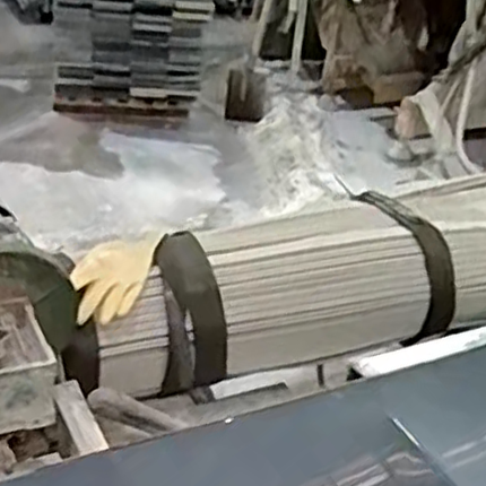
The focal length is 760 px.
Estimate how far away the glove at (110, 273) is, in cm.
116.5
